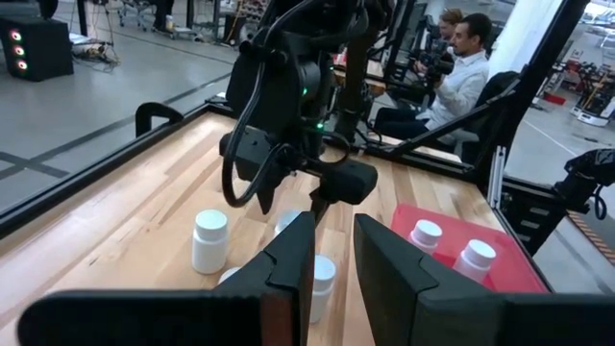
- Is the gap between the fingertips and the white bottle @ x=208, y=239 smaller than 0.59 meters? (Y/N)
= Y
